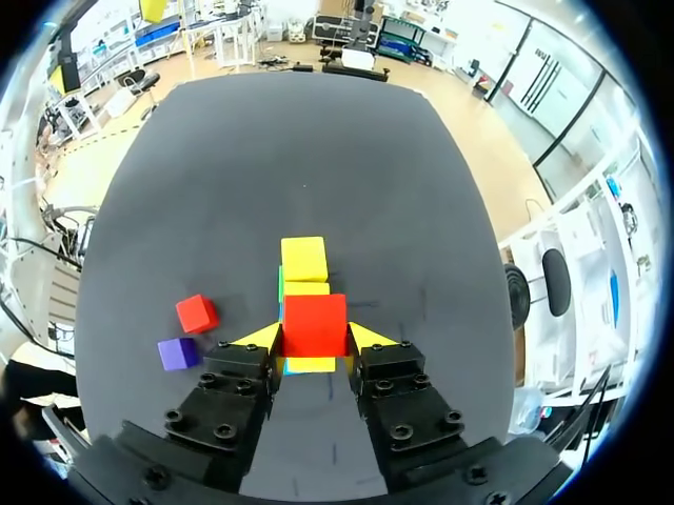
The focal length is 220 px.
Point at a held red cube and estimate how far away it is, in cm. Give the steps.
Pixel: (314, 325)
Endpoints: (282, 326), (347, 326)
Apparent size = 347 - 282 = 65 px
Physical size ~ 3.0 cm
Distance from the camera = focal length * physical size / apparent size = 220 * 3.0 / 65 = 10.2 cm
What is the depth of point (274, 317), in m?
0.21
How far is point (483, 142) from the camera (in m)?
1.76
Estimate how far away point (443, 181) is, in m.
0.32
